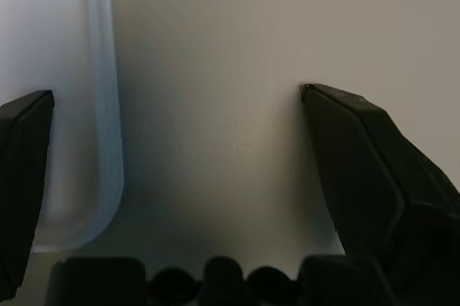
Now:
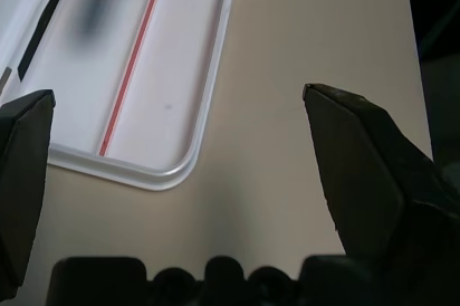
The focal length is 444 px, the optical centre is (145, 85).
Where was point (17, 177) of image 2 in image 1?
on the gripper
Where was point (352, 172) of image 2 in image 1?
on the gripper
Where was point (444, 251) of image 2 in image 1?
on the gripper
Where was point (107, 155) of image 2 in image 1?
hidden
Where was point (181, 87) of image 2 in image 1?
hidden
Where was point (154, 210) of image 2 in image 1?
out of view
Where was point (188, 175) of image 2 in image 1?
out of view
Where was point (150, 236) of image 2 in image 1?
out of view
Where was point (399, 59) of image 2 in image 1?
out of view
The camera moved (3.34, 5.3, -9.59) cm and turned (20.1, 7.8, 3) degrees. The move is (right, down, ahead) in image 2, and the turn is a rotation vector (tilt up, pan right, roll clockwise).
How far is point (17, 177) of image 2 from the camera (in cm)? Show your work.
Same point in image 1: it moves with the camera, so can't triangulate
Depth: about 9.2 cm
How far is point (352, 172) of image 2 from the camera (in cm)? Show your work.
Same point in image 1: it moves with the camera, so can't triangulate
Depth: about 9.5 cm
